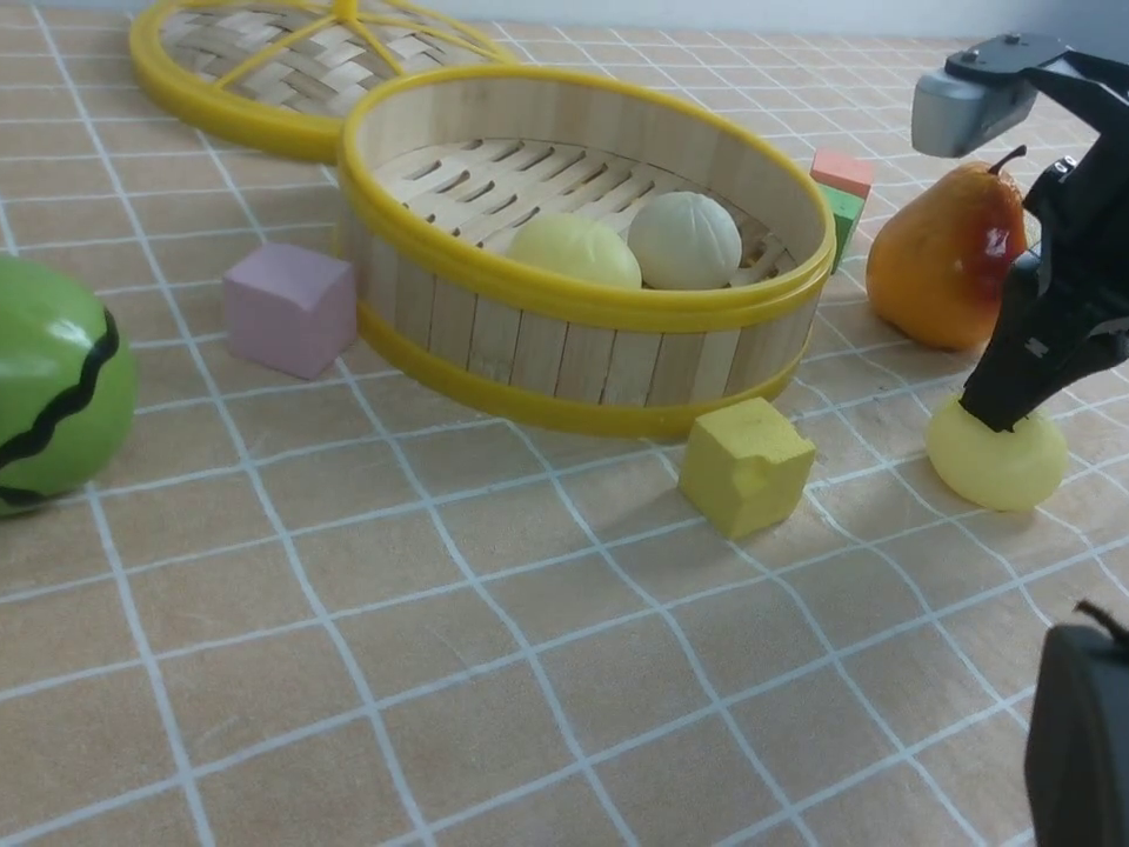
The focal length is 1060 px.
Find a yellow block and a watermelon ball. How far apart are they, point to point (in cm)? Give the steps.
Yellow block: at (749, 457), depth ≈ 38.7 cm
Watermelon ball: at (39, 366), depth ≈ 29.1 cm
Difference across the image ≈ 20.0 cm
Depth difference = 38.7 - 29.1 = 9.6 cm
Straight-line distance = √(difference across the image² + depth difference²) = √(20.0² + 9.6²) = 22.2 cm
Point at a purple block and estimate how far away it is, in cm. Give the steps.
Position in the image: (289, 286)
Edges: (223, 287), (355, 331)
Apparent span = √((355 - 223)² + (331 - 287)²) = 139 px
Actual span ≈ 5.1 cm
Distance from the camera = focal length × actual span / apparent span = 1060 × 5.1 / 139 = 38.9 cm
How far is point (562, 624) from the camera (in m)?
0.34
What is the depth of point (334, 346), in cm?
42.1
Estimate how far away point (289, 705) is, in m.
0.30
